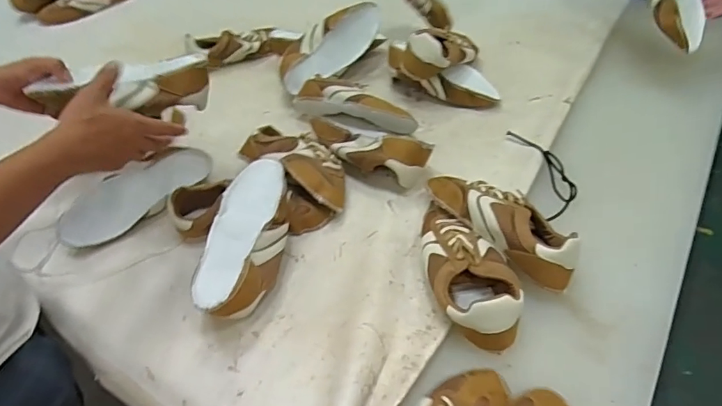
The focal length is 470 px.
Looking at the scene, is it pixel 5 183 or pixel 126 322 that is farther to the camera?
pixel 126 322

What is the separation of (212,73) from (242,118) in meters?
0.186

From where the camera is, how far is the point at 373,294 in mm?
635

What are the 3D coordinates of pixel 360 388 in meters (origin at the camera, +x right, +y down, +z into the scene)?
(-0.001, 0.212, 0.542)

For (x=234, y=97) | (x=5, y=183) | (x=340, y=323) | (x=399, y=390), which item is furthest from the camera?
(x=234, y=97)

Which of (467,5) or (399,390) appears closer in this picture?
(399,390)

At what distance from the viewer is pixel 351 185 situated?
2.632 feet

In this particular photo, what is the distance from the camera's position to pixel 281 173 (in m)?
0.707

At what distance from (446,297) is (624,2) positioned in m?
0.947

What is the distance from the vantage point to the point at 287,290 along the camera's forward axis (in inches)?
26.33

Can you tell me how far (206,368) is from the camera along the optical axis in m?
0.590

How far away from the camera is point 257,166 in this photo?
714 millimetres

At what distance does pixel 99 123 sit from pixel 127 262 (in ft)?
0.856

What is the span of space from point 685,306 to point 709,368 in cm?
8.7

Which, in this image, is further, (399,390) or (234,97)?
(234,97)

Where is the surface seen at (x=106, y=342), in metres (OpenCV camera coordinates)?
(-0.335, 0.185, 0.625)

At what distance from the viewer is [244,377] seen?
0.582 meters

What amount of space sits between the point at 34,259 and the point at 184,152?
281 millimetres

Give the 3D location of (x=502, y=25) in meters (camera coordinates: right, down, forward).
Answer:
(0.323, -0.406, 1.085)

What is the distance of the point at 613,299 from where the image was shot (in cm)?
59.8

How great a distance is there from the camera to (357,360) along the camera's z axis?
0.558m

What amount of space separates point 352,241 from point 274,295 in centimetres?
13.9

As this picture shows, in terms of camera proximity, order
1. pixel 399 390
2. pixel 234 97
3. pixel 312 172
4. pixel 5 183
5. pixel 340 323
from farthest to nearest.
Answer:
pixel 234 97, pixel 312 172, pixel 340 323, pixel 399 390, pixel 5 183
